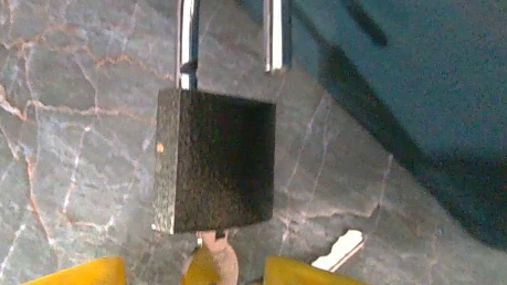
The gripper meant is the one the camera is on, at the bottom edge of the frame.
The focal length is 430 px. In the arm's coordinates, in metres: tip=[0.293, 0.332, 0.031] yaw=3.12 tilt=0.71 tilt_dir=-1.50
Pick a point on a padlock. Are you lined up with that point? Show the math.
Padlock: pixel (214, 160)
Where the gripper would land if it went straight down: (200, 272)
Gap right in the picture ≈ 0.005 m
Gap up in the picture ≈ 0.022 m
Picture right, in the arm's axes = (cos(yaw), sin(yaw)) = (cos(3.12), sin(3.12)) = (-1.000, 0.022)
Picture up, in the arm's axes = (-sin(yaw), cos(yaw)) = (-0.022, -1.000)
Move = gap right * picture right + gap up * picture up = 0.005 * (-1.000, 0.022) + 0.022 * (-0.022, -1.000) = (-0.005, -0.022) m
New position = tip + move = (0.293, 0.332) + (-0.005, -0.022) = (0.288, 0.310) m
Length of the move = sqrt((-0.005)^2 + (-0.022)^2) = 0.023 m
Lined up (within 0.02 m)? 0.023 >= 0.02, so no
